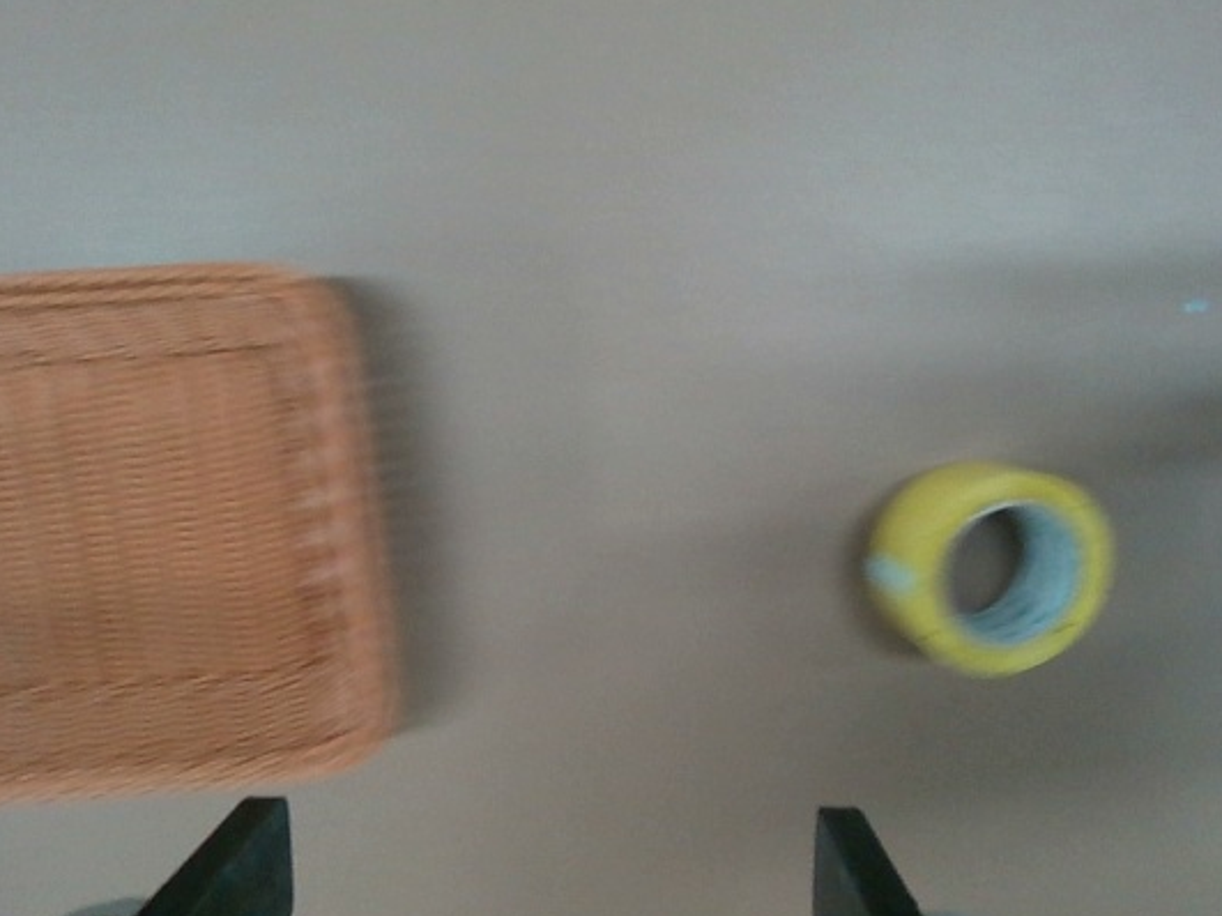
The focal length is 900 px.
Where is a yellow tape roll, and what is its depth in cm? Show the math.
Location: (1055, 592)
Edges: (871, 547), (1106, 593)
Size in the image = sqrt((1106 - 871)**2 + (593 - 547)**2) = 239 px
Actual size ~ 12.5 cm
Distance from the camera = focal length * actual size / size in the image = 900 * 12.5 / 239 = 47.1 cm
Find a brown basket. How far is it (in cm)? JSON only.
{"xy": [130, 588], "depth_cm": 46.7}
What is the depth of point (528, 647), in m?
0.497
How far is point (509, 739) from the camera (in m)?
0.506
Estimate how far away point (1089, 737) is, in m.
0.543
